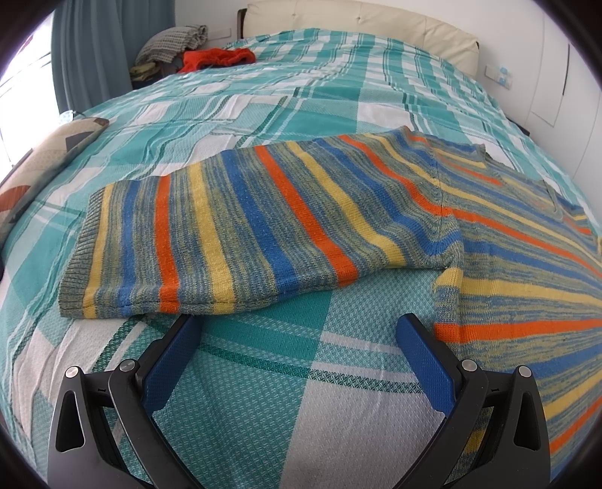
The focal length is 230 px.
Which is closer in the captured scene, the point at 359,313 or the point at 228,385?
the point at 228,385

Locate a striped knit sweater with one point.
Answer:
(507, 233)

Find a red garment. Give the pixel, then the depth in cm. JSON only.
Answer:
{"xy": [216, 58], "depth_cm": 78.1}

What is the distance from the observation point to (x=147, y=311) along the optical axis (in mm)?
84

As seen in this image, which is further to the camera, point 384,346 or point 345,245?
point 345,245

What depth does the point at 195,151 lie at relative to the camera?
170mm

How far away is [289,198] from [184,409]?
11.7 centimetres

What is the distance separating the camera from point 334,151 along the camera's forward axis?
0.160 meters

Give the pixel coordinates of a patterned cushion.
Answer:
[41,165]

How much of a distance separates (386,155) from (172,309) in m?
0.177

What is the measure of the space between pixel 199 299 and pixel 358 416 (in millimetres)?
76

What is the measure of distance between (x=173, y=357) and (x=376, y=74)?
0.989 m

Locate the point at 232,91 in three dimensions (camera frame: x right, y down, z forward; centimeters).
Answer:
(-11.4, -27.6, 32.7)

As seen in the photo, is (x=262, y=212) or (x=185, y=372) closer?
(x=185, y=372)

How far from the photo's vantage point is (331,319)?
89 mm

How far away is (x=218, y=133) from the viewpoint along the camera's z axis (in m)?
0.189

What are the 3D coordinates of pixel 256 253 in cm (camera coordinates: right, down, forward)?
(-1.9, 0.2, 10.4)

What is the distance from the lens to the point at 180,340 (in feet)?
0.244

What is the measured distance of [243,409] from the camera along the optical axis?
6.5 cm

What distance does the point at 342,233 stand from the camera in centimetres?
11.6
